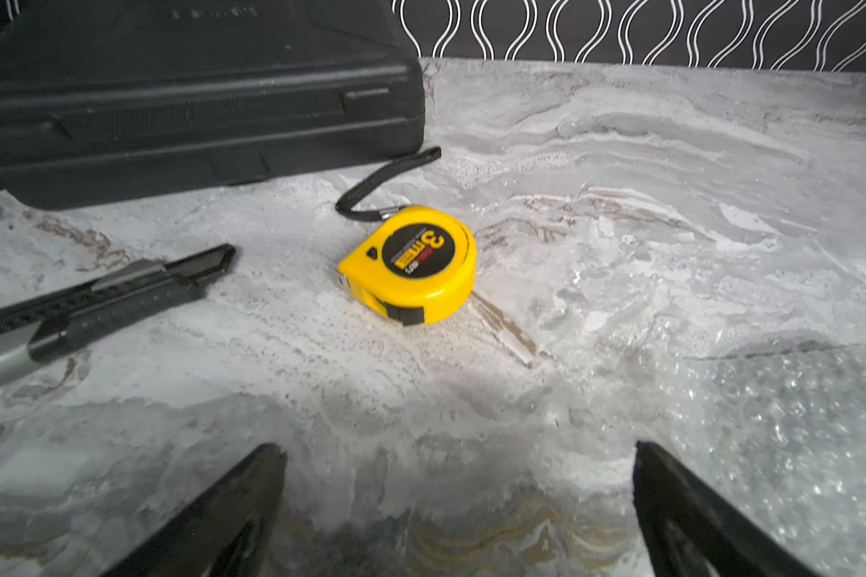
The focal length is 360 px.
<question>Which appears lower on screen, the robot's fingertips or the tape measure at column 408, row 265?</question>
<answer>The robot's fingertips.</answer>
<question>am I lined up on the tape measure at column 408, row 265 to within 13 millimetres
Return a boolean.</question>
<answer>false</answer>
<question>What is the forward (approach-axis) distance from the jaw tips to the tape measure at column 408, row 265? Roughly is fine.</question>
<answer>Roughly 87 millimetres.</answer>
